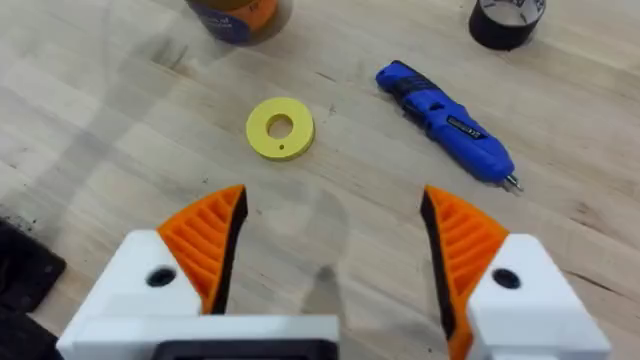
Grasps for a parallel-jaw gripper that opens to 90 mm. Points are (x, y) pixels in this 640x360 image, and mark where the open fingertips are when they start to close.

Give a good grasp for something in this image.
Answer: [[414, 141], [467, 103]]

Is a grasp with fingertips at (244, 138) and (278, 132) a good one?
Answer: Yes

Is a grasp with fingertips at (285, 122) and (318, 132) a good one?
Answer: No

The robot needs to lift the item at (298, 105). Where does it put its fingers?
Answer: [[281, 131], [318, 116]]

